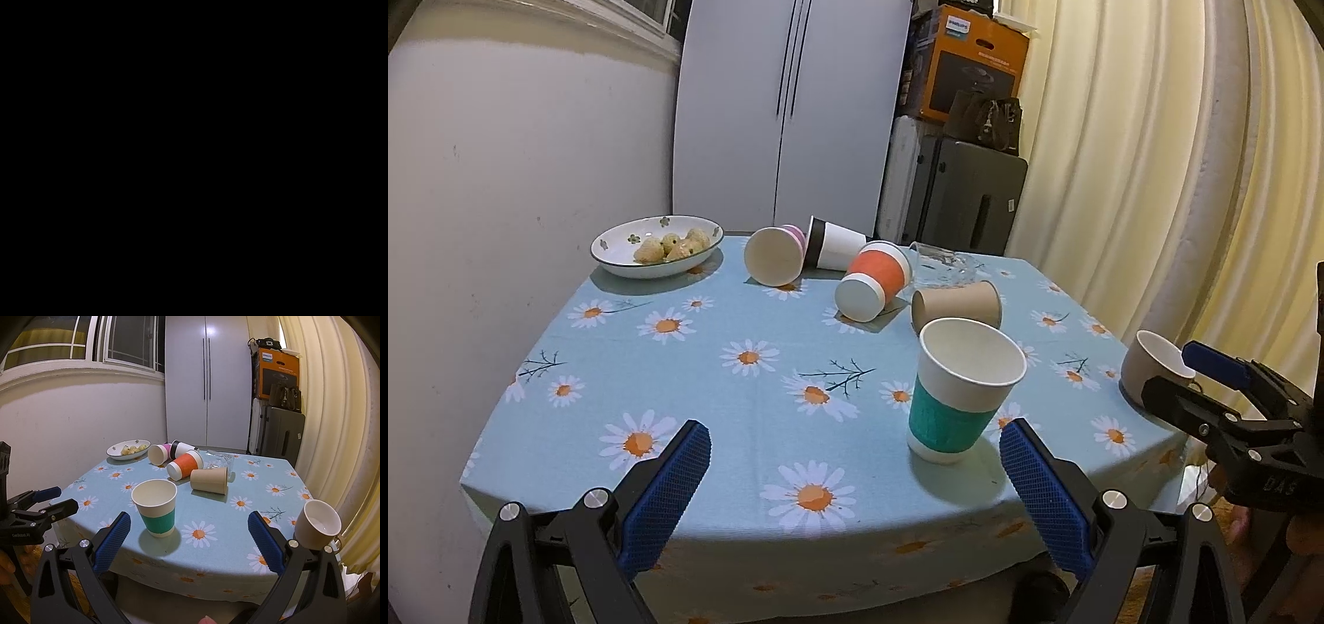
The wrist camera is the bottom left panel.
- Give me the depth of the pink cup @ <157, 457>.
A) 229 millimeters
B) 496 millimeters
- B
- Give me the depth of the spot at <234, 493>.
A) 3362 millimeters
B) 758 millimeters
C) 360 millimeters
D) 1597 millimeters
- C
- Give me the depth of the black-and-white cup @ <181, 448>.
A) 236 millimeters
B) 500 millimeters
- B
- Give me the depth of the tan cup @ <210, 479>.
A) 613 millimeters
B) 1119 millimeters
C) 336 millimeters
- C
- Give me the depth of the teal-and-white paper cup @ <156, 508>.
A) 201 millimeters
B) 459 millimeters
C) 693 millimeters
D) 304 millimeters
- A
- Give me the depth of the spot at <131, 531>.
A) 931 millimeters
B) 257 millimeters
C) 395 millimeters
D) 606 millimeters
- B
